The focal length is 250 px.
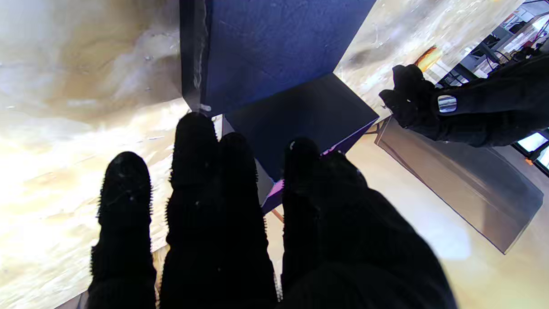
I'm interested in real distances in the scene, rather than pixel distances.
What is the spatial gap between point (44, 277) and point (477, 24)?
871 mm

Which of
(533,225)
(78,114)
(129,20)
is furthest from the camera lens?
(533,225)

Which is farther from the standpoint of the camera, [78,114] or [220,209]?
[78,114]

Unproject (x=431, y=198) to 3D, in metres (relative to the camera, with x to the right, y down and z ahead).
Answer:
(0.401, 0.114, 0.658)

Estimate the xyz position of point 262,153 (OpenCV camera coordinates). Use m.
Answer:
(-0.009, -0.001, 0.180)

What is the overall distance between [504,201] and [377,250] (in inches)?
33.77

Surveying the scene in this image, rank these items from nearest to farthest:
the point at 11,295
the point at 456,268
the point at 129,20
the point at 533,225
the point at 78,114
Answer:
the point at 129,20 < the point at 78,114 < the point at 11,295 < the point at 456,268 < the point at 533,225

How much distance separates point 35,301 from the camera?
287mm

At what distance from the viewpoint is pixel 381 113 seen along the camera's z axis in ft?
2.400

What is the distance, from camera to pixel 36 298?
28.3 cm

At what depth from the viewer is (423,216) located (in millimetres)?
626

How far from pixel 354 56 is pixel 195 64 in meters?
0.222

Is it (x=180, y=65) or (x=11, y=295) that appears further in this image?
(x=11, y=295)

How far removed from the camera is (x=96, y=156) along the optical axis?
15.9 centimetres

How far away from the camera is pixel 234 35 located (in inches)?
4.64

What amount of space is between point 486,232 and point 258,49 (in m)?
0.748

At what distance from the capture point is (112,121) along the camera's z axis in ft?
0.473

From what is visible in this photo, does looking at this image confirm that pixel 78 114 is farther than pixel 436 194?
No

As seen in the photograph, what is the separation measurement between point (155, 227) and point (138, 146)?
209mm

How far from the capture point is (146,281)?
3.68 inches

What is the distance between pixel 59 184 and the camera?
157 mm

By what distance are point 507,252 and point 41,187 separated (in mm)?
844

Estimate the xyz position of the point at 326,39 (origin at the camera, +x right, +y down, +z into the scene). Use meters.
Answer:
(0.035, -0.078, 0.171)
